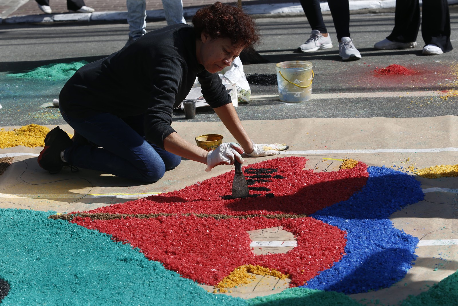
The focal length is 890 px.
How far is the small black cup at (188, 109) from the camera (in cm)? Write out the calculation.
Endpoints: (189, 99), (189, 119)
True size: about 18.0 cm
Size in the image = 119 - 99 = 20 px
Distance = focal length * true size / size in the image = 890 * 18.0 / 20 = 801.0 cm
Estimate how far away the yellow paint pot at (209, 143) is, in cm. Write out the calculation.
Endpoints: (195, 141), (223, 137)
True size: about 19.9 cm
Size in the image = sqrt((223 - 195)^2 + (141 - 137)^2) = 28 px
Distance = focal length * true size / size in the image = 890 * 19.9 / 28 = 632.5 cm
